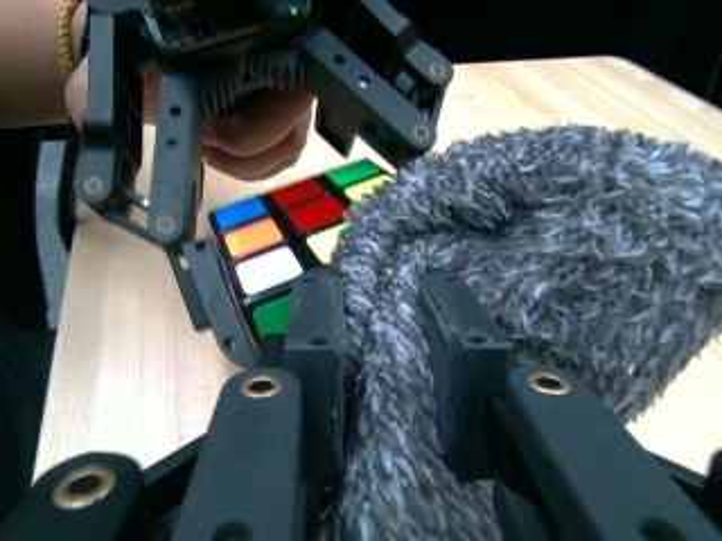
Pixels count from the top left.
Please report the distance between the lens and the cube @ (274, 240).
13.5 cm.
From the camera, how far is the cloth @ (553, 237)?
9.0 cm.
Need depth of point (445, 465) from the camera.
7.6 cm.
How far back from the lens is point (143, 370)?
22.9 cm.
